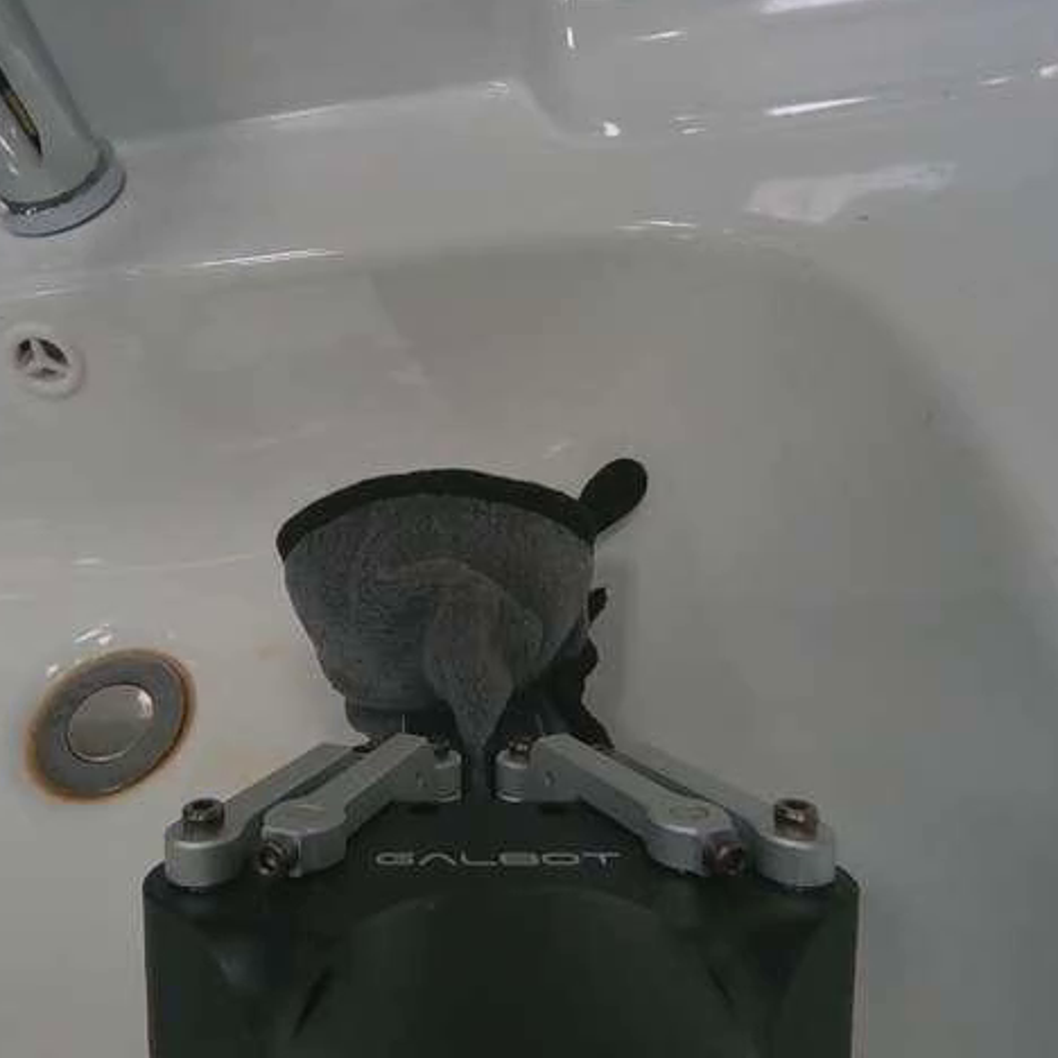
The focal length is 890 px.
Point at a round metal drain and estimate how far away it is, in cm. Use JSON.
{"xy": [114, 717], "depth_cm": 33.4}
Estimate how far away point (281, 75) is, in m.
0.330
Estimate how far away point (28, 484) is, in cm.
34.5
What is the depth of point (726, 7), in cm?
28.9
